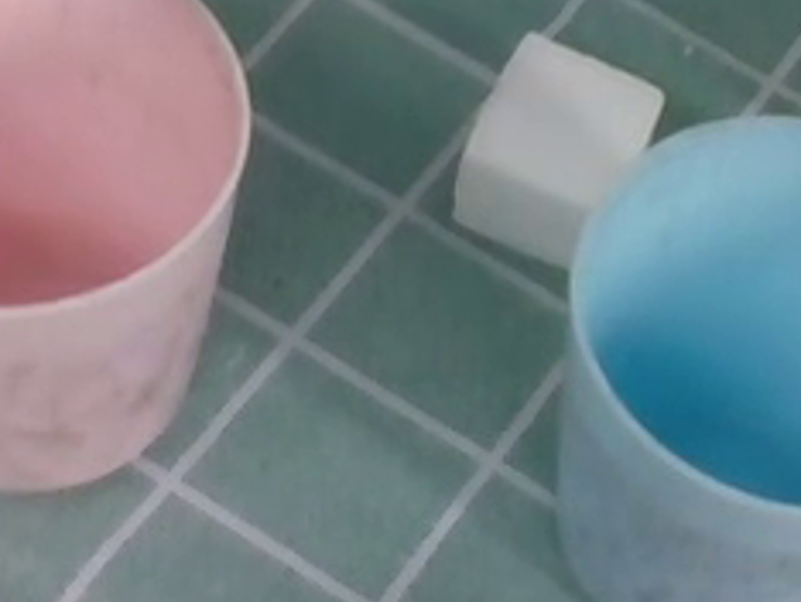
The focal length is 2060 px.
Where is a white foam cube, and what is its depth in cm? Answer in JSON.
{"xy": [563, 124], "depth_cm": 44.0}
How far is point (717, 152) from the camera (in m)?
0.377
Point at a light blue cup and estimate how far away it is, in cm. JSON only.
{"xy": [799, 323], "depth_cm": 41.1}
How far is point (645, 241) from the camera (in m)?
0.385
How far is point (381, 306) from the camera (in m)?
0.452
